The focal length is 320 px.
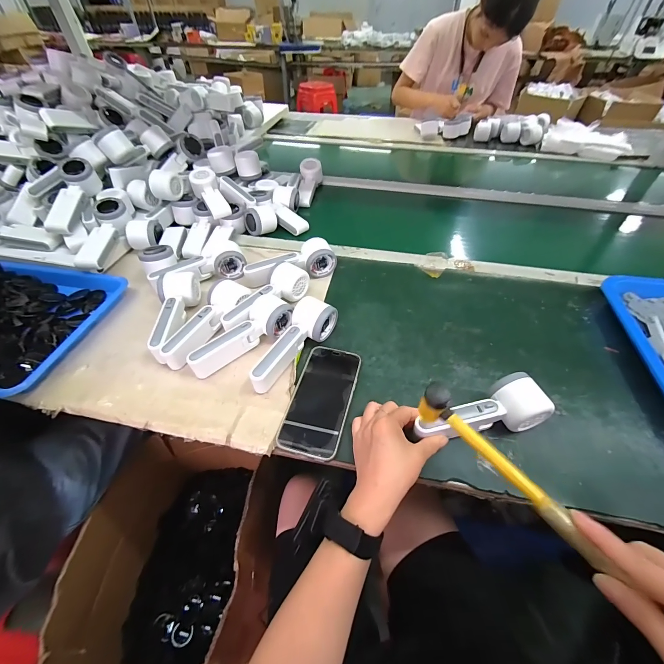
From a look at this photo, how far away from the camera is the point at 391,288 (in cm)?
58.7

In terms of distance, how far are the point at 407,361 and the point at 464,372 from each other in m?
0.082

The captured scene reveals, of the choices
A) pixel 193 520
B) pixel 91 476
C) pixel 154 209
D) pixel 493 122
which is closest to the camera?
pixel 91 476

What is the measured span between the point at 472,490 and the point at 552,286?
433 mm

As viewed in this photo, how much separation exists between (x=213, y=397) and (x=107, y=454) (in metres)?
0.313

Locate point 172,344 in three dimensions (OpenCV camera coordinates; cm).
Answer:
(-22.7, 1.8, 44.7)

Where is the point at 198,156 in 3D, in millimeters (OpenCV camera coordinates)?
(-345, -453, 811)

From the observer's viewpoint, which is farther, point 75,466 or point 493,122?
point 493,122

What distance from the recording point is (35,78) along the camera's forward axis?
797mm

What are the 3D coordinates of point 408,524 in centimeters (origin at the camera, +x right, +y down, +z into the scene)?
(11.7, 29.5, 48.2)

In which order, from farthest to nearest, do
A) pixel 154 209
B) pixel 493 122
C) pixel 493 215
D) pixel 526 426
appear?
pixel 493 122, pixel 493 215, pixel 154 209, pixel 526 426

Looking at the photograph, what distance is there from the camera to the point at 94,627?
0.598m

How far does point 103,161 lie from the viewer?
68.0cm

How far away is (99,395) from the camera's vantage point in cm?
43.8

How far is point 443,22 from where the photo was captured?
122.5 centimetres

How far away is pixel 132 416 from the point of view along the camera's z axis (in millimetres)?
416

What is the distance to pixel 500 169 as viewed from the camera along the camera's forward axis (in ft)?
4.190

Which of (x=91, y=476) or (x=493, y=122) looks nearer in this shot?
(x=91, y=476)

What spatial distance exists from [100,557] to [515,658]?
0.726 m

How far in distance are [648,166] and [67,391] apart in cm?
162.9

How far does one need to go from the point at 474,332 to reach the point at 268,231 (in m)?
0.477

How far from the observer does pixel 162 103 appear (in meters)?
0.959

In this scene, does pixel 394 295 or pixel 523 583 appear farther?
pixel 523 583
